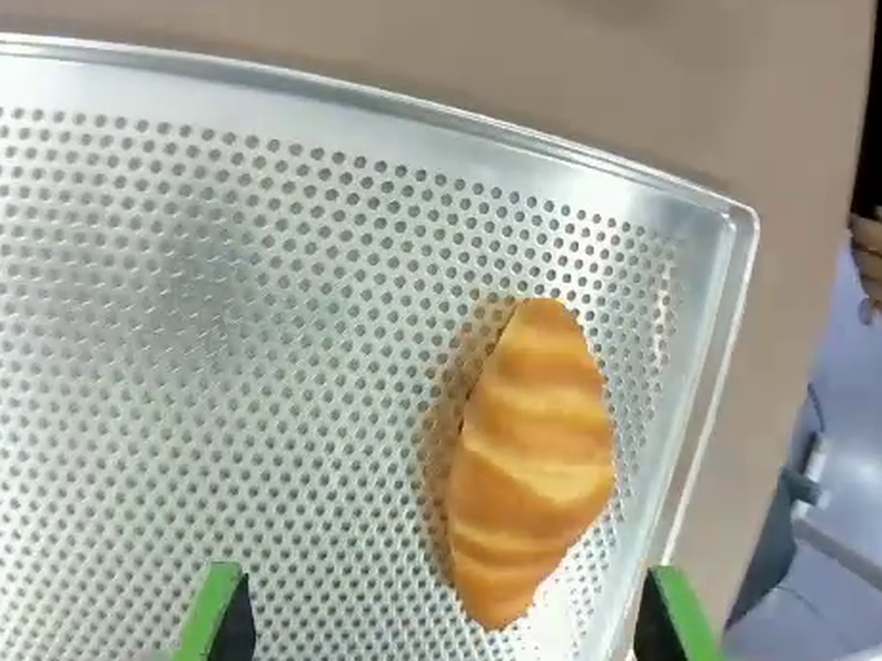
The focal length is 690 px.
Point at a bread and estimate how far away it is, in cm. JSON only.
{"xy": [531, 474], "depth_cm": 25.6}
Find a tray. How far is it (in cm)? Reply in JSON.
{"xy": [170, 306], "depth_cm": 23.9}
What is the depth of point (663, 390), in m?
0.33
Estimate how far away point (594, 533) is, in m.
0.34
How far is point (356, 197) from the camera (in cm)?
25.2
